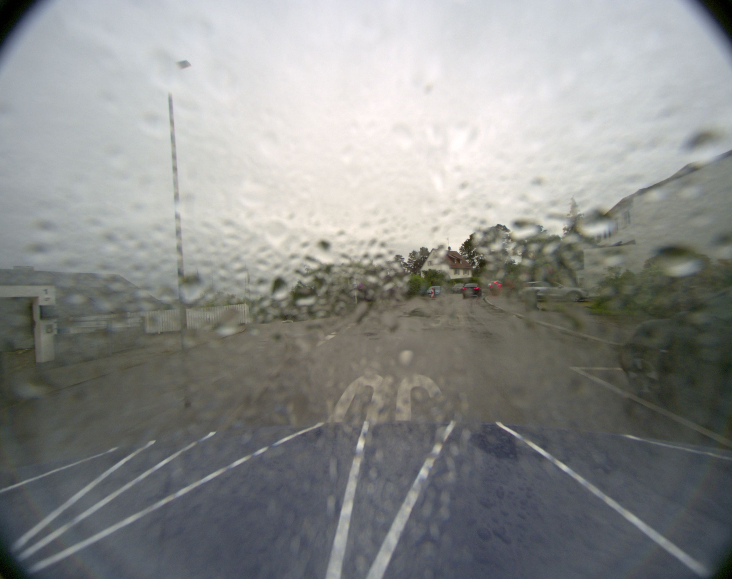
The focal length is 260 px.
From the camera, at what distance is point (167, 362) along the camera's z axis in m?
6.69

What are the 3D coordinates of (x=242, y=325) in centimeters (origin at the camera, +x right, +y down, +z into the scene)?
(-643, 170, 1321)

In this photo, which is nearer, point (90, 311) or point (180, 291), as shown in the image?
point (180, 291)

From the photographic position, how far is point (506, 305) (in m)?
18.4

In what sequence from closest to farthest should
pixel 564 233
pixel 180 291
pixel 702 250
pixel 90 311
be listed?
pixel 180 291, pixel 90 311, pixel 702 250, pixel 564 233

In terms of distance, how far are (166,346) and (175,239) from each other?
180 inches

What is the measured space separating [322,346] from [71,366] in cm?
749

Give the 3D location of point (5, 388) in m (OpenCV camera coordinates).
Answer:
(-5.54, 1.47, 3.93)

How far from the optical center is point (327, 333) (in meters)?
10.2

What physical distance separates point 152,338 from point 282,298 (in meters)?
67.3

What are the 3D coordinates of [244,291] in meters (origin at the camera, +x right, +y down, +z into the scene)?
(-6.88, -0.03, 14.39)

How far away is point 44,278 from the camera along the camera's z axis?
14.4m

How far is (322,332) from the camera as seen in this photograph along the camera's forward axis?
406 inches

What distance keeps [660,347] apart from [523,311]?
10903mm

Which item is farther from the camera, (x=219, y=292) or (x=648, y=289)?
(x=219, y=292)

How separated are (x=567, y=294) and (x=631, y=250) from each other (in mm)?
7560

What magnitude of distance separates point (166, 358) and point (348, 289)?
1521 cm

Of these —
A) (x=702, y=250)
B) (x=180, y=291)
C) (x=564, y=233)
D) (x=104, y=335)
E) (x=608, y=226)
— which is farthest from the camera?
(x=564, y=233)

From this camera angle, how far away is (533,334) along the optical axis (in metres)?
12.6

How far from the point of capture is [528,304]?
12745 mm

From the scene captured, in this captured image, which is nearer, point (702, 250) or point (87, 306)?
point (87, 306)

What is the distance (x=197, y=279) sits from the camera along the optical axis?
12216 mm

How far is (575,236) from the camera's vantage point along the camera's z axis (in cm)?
2694
